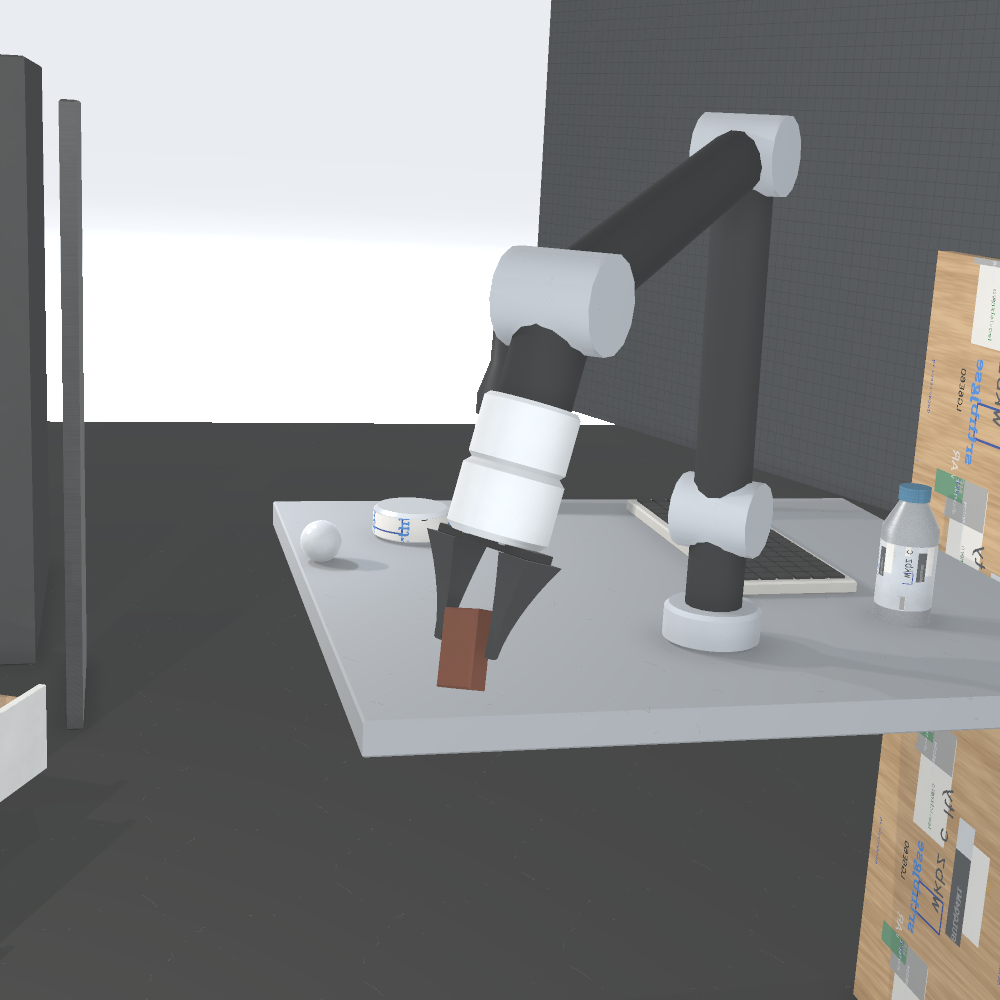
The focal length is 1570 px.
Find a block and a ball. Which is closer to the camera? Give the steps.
Block: pixel (464, 648), depth ≈ 102.5 cm
Ball: pixel (321, 541), depth ≈ 159.6 cm
Comparison: 102.5 < 159.6
Answer: block
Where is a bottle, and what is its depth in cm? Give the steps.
Position in the image: (907, 560)
Opposite edges: (900, 625), (916, 483)
Size in pixels = √((916 − 900)² + (625 − 483)²) = 143 px
Physical size ≈ 13.8 cm
Distance = focal length × physical size / size in pixels = 1570 × 13.8 / 143 = 151.5 cm
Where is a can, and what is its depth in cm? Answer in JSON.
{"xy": [408, 520], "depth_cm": 169.0}
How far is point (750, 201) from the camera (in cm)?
130.4
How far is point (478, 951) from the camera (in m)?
2.305
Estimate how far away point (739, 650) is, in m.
1.392
